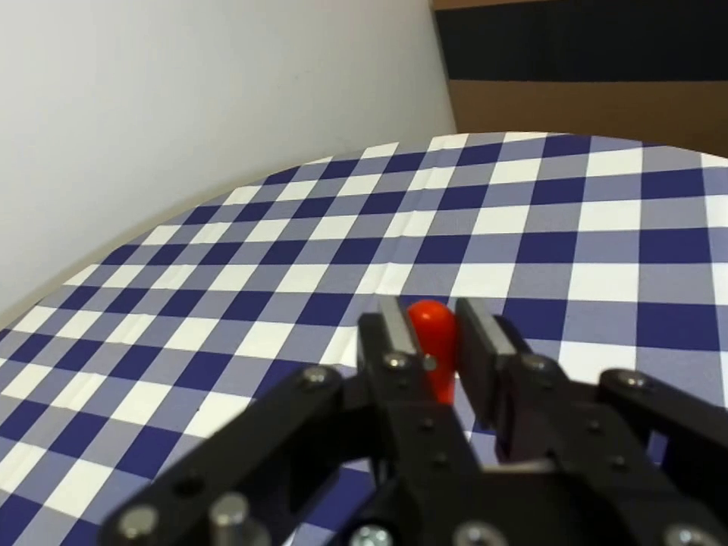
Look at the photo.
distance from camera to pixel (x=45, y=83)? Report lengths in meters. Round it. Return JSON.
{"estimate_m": 0.70}
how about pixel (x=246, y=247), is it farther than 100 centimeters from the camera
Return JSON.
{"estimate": false}
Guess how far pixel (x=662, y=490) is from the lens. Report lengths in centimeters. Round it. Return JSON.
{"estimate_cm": 9}
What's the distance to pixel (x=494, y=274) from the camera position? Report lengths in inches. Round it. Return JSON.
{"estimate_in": 18}
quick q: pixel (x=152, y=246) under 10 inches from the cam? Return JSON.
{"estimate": false}
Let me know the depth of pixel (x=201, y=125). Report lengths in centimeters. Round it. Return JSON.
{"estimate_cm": 88}
